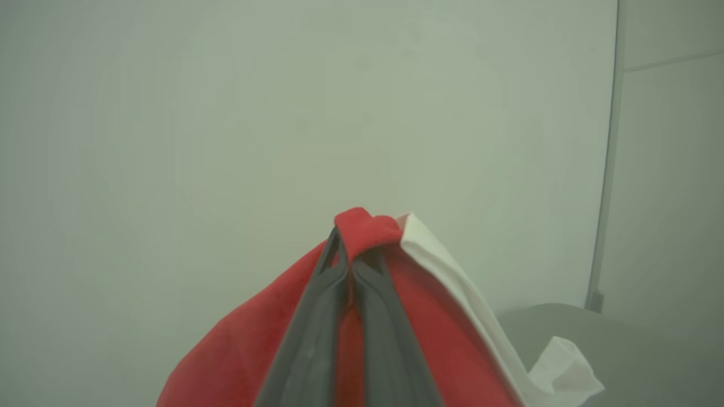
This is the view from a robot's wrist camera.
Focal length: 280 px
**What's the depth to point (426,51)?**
approx. 52.0 cm

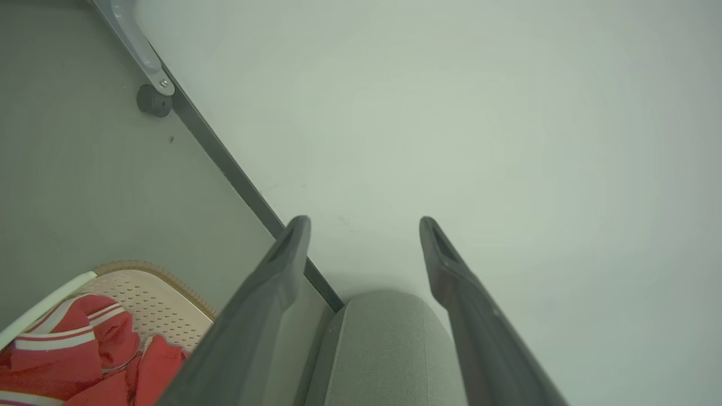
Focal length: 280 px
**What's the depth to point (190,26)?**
approx. 51.8 cm

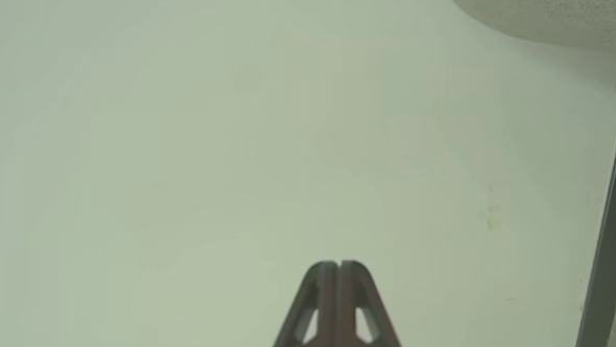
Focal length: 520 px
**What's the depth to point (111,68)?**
approx. 58.4 cm

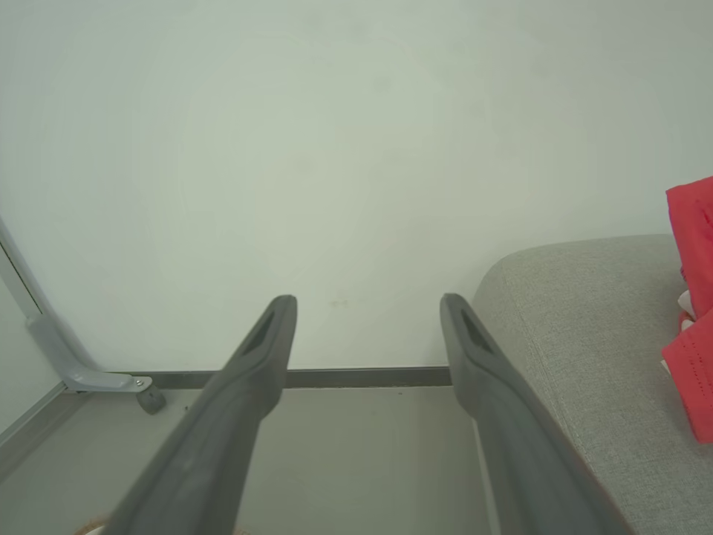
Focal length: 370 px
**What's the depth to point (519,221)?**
approx. 57.2 cm

